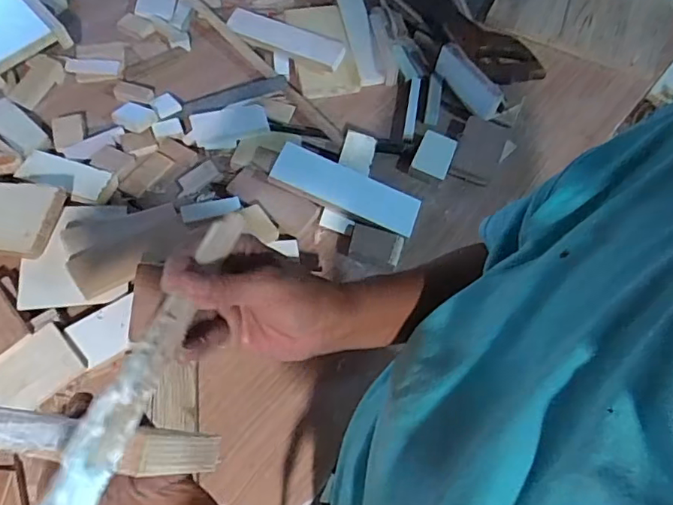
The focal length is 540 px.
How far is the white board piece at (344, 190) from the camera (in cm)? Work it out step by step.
Edge pixels: (275, 160), (415, 221)
True size ~ 20.1 cm
Size in the image = sqrt((415 - 275)**2 + (221 - 160)**2) = 153 px
Depth = focal length * true size / size in the image = 540 * 20.1 / 153 = 70.9 cm
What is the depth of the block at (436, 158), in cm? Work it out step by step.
Edge pixels: (443, 134), (426, 174)
True size ~ 6.2 cm
Size in the image = sqrt((443 - 426)**2 + (174 - 134)**2) = 43 px
Depth = focal length * true size / size in the image = 540 * 6.2 / 43 = 77.9 cm
